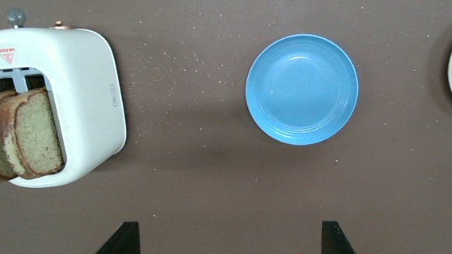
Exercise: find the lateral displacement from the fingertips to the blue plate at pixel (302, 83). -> 101 millimetres to the right
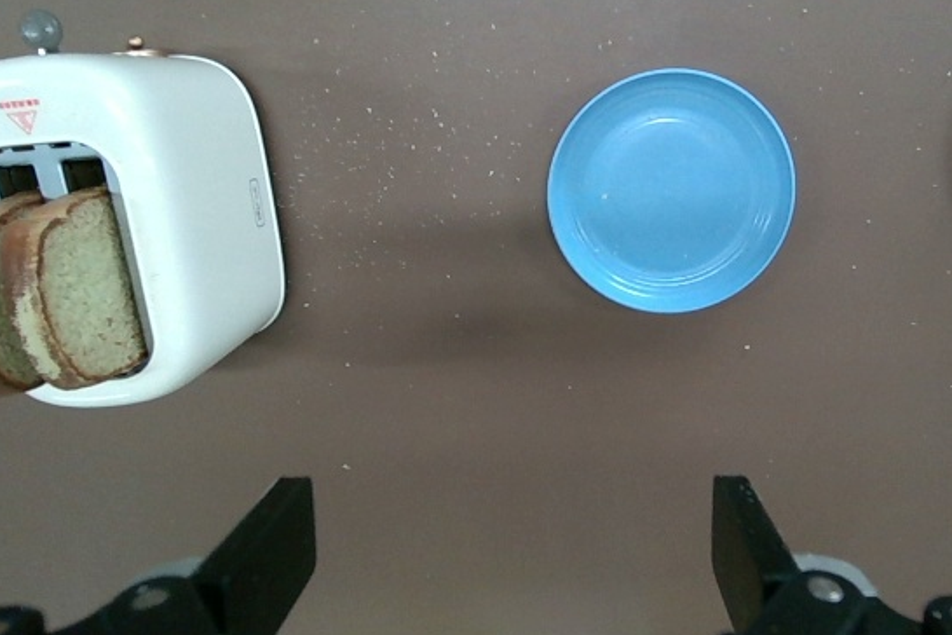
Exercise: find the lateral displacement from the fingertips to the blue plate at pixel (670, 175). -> 101 millimetres to the right
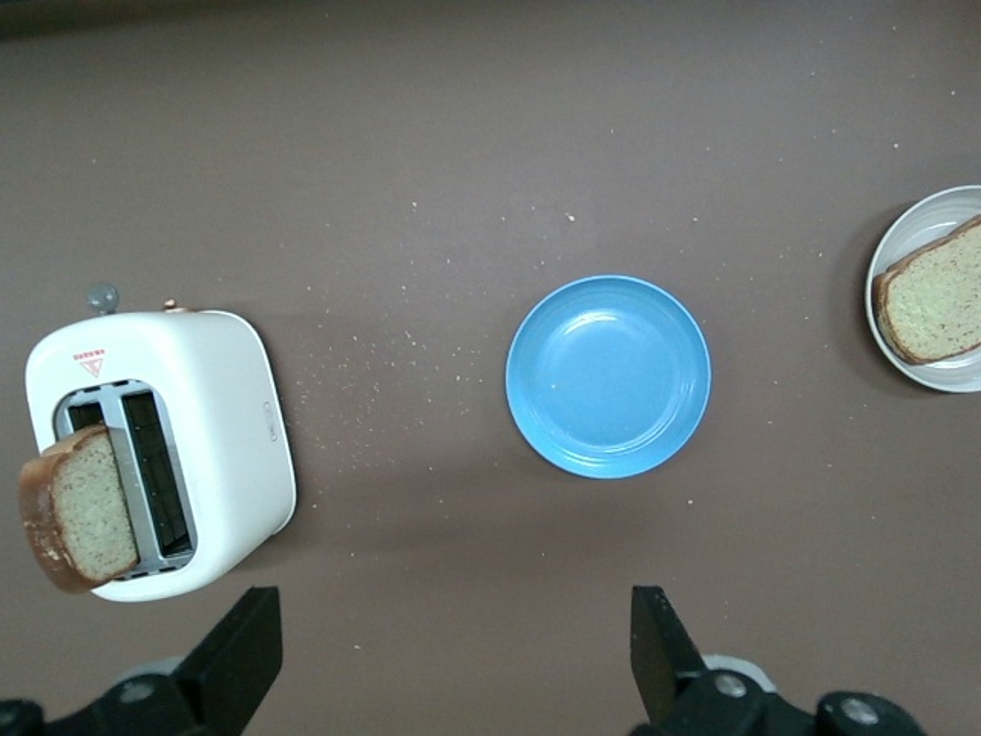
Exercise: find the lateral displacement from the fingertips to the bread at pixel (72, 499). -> 277 millimetres to the left
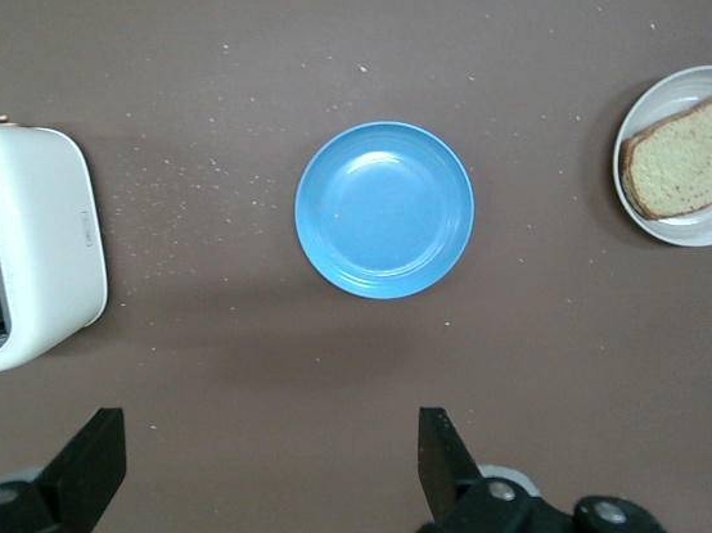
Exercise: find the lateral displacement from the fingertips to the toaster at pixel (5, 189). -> 243 millimetres to the left
